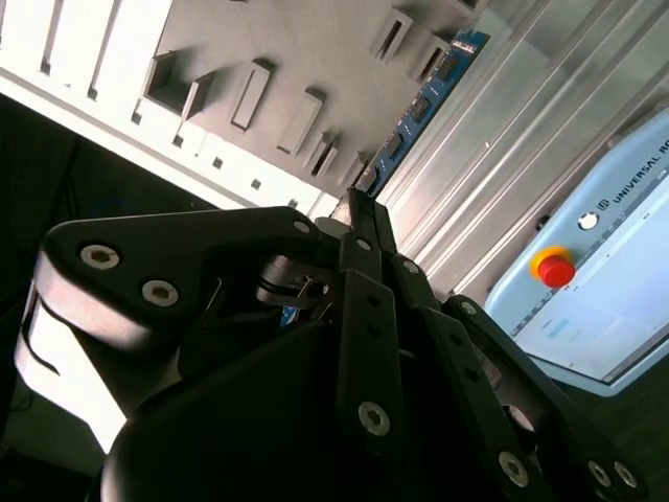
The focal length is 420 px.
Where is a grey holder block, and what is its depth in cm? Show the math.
Pixel: (254, 83)
Endpoints: (235, 125), (261, 66)
Apparent span = √((261 - 235)² + (125 - 66)²) = 64 px
Actual span ≈ 5.3 cm
Depth = focal length · actual span / apparent span = 420 · 5.3 / 64 = 34.8 cm
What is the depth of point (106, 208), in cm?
130.2
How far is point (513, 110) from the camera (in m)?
0.352
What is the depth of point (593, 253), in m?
0.377
